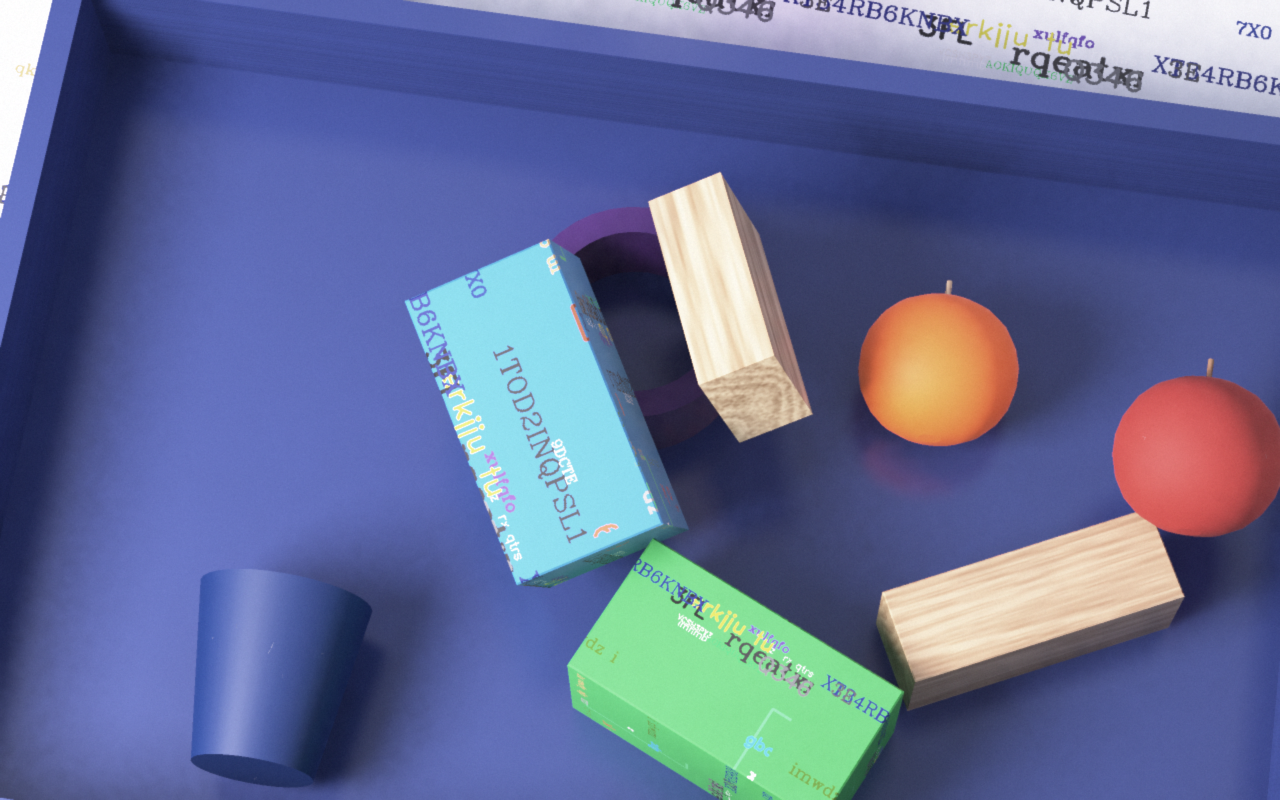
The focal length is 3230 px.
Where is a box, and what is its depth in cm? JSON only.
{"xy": [729, 688], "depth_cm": 135.4}
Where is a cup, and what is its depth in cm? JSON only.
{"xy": [271, 673], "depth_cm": 136.2}
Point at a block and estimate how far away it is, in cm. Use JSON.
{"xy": [1028, 609], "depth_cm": 138.7}
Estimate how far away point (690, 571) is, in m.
1.371
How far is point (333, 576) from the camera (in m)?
1.448
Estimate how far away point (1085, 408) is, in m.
1.471
